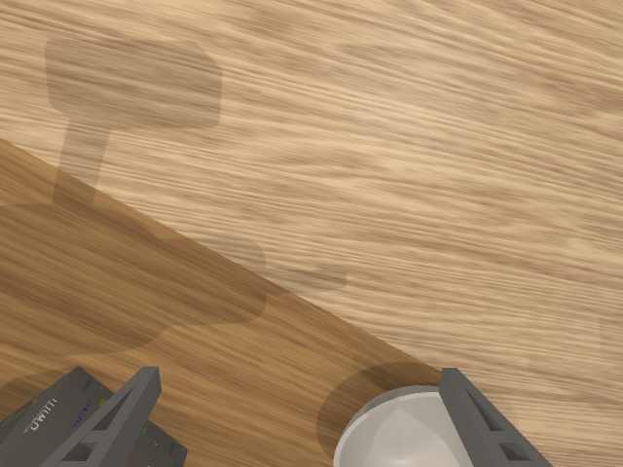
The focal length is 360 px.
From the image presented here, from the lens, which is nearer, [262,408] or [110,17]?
[110,17]

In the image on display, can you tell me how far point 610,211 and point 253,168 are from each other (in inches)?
6.84

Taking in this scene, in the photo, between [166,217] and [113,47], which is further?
[166,217]

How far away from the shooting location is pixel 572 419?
0.741 feet

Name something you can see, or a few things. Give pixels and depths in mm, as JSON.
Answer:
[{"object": "bowl", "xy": [402, 433], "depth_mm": 214}]

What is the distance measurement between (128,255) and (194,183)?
0.157 feet

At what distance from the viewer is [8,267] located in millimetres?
163

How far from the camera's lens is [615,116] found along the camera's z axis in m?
0.157

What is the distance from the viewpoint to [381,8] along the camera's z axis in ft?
0.446

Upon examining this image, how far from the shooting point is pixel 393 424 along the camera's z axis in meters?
0.211

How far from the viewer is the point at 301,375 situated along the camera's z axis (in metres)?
0.198

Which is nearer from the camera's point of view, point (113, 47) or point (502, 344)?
point (113, 47)

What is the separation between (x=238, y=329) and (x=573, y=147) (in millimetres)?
181

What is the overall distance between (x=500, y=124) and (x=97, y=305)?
0.205 m

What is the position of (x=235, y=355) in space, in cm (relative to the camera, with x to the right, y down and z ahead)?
(-4.1, 6.5, 19.0)

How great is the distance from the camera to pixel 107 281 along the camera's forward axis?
0.556 ft

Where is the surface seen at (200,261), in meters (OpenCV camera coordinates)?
(-0.053, 0.013, 0.169)

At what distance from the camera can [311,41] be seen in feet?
0.454
